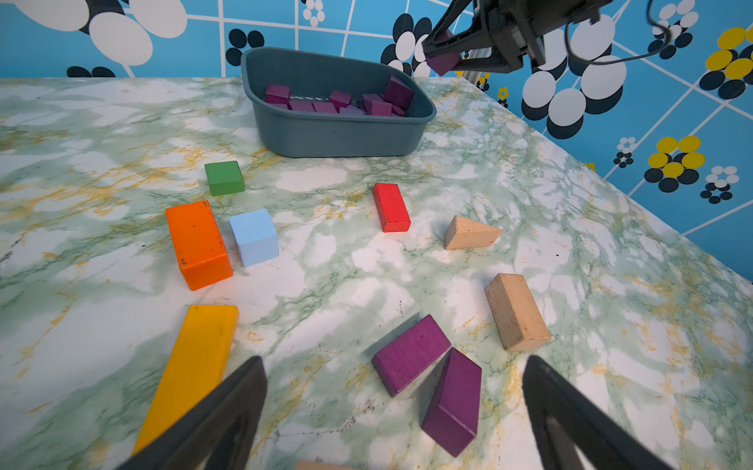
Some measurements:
Question: Does the extended centerline of the gripper come within 4.9 cm of the purple bar at (409,354)? Return JSON.
Answer: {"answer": false}

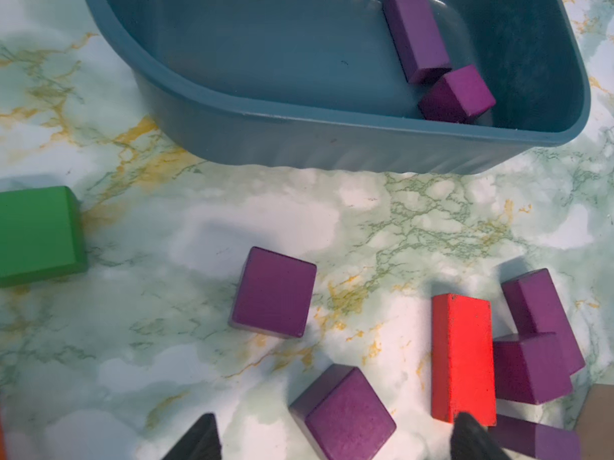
Question: Does the extended centerline of the gripper come within 2 cm of the purple cube at (345,427)? Return JSON.
Answer: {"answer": false}

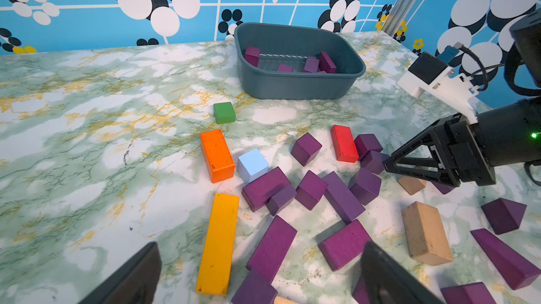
Question: Does the extended centerline of the gripper come within 3 cm of the storage bin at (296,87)? Return JSON.
Answer: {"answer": false}

